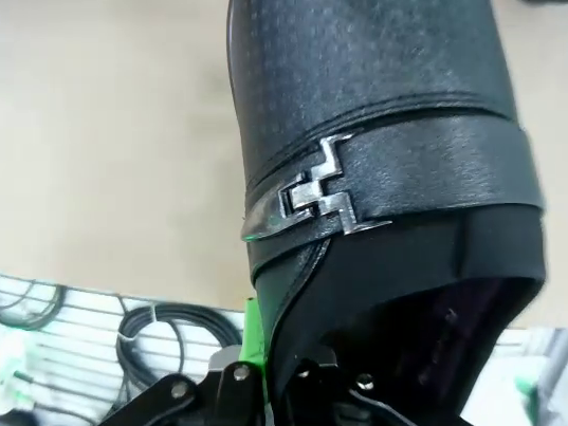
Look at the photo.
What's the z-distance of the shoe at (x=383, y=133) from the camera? Roughly 3.2 in
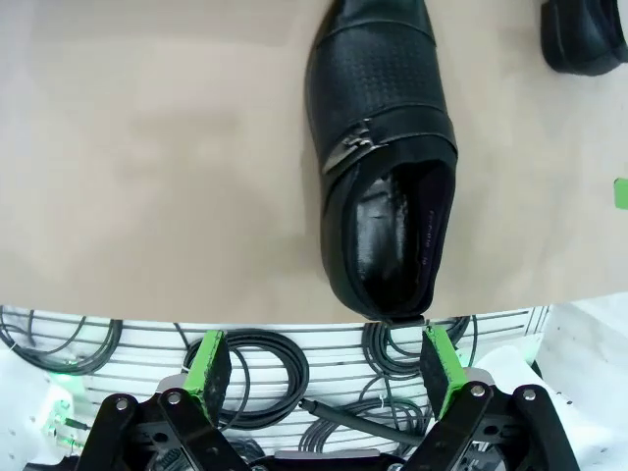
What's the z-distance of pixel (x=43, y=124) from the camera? Roughly 8.4 in
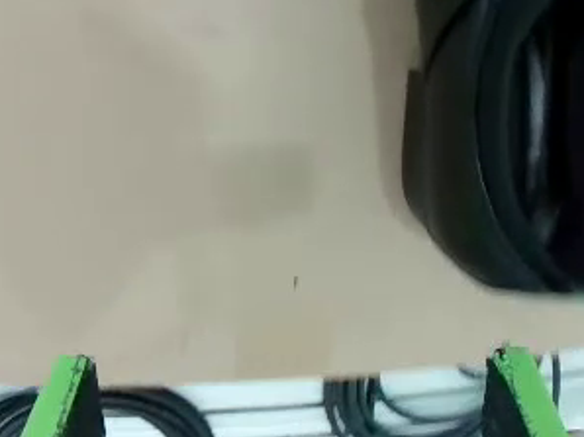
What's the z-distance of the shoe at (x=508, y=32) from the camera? Roughly 7.8 in
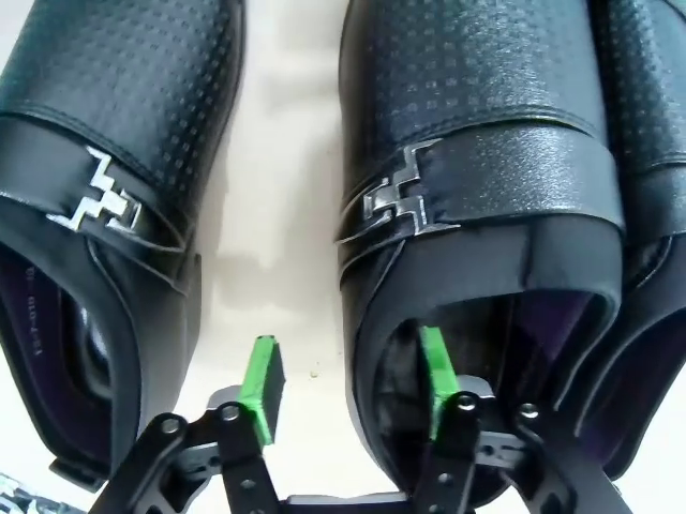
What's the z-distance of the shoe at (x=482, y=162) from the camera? Roughly 3.4 in
